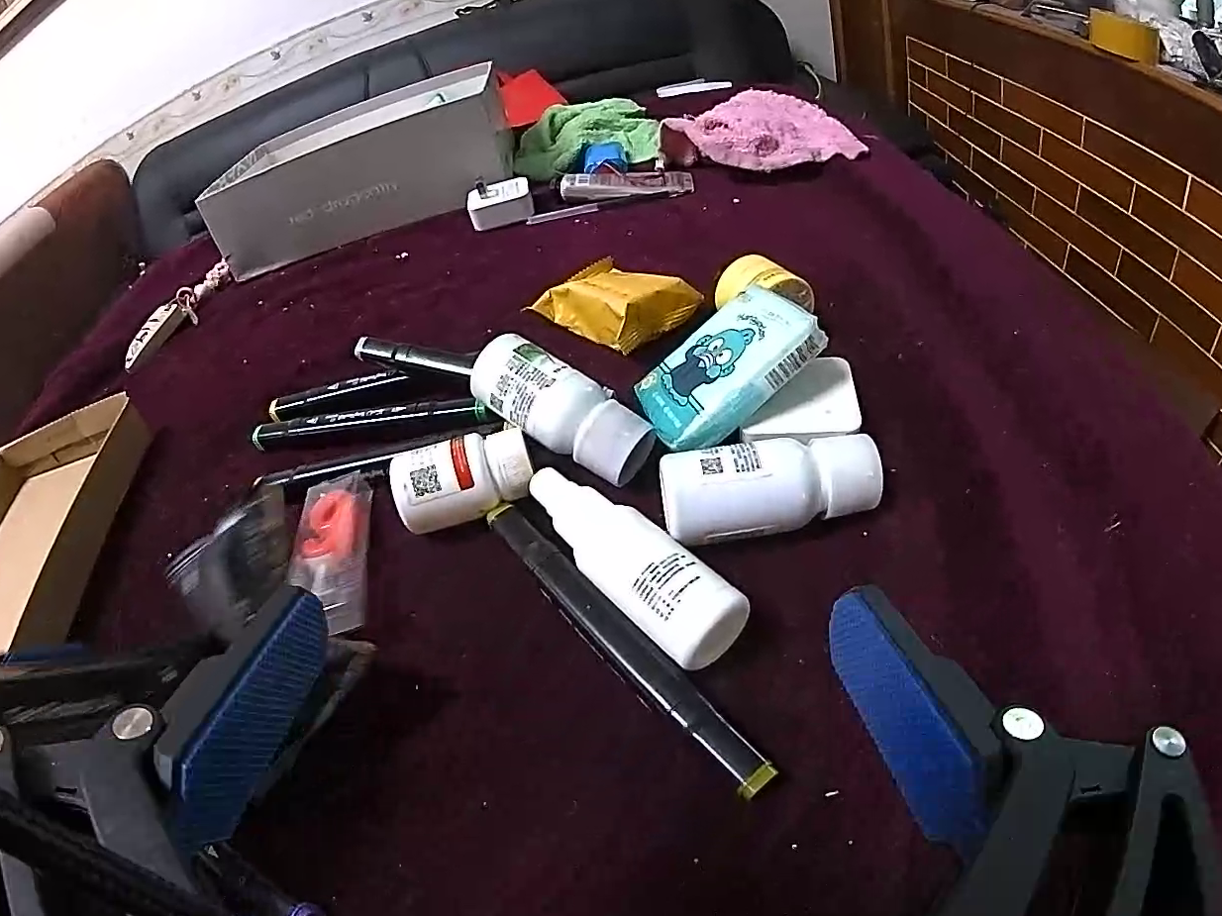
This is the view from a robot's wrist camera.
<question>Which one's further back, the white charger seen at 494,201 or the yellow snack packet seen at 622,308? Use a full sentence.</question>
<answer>Between the yellow snack packet seen at 622,308 and the white charger seen at 494,201, the one that lies farther from the camera is the white charger.</answer>
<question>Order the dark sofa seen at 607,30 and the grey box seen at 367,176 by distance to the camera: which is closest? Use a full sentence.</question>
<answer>Of the grey box seen at 367,176 and the dark sofa seen at 607,30, the one nearer the lens is the grey box.</answer>
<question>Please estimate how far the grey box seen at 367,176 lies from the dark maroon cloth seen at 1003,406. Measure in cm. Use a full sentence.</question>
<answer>distance from the grey box seen at 367,176 to the dark maroon cloth seen at 1003,406 is roughly 48.0 cm</answer>
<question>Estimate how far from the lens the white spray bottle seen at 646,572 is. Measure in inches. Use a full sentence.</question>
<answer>The camera is separated from the white spray bottle seen at 646,572 by 7.4 in.</answer>
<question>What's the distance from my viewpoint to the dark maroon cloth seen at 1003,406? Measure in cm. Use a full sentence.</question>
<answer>The depth of the dark maroon cloth seen at 1003,406 is 22.2 cm.</answer>
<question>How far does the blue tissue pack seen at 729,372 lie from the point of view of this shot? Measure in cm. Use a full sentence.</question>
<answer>The estimated depth of the blue tissue pack seen at 729,372 from the camera is 22.9 cm.</answer>
